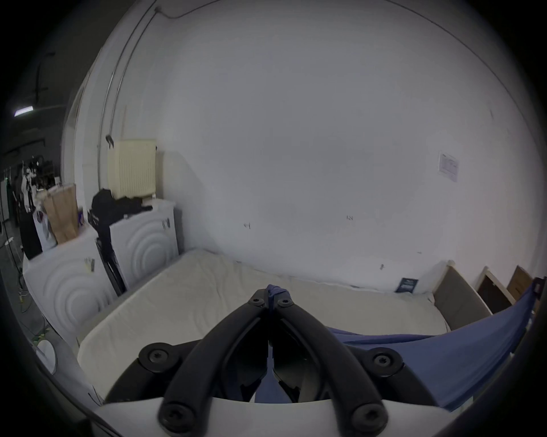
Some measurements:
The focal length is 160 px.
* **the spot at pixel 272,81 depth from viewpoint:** 77.3 cm.
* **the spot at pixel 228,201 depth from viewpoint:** 109.2 cm.
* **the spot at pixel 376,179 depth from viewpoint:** 80.0 cm.
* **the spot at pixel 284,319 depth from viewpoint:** 7.4 cm.
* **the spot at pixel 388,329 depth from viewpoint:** 59.6 cm.
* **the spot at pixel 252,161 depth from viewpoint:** 96.9 cm.
